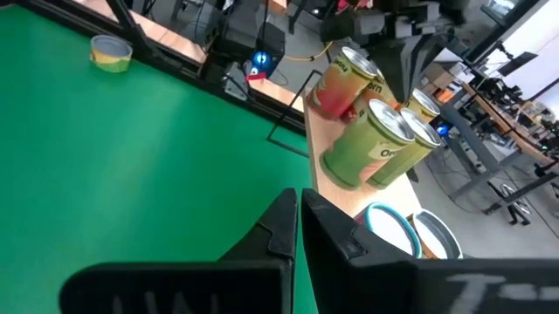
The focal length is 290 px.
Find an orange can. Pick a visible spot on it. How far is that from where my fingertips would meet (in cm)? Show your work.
Where the fingertips would meet: at (305, 205), depth ≈ 10.9 cm
Orange can: at (346, 78), depth ≈ 42.0 cm
Forward = object depth - fingertip depth = 42.0 - 10.9 = 31.1 cm
Right of the fingertips ≈ 9.0 cm
Down from the fingertips ≈ -13.5 cm
Distance = √(forward² + right² + down²) = √(31.1² + 9.0² + (-13.5)²) = 35.1 cm
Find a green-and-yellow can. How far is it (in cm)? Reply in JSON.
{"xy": [111, 51], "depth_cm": 49.6}
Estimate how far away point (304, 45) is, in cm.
379.2
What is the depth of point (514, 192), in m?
3.173
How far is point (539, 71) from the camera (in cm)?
341.0
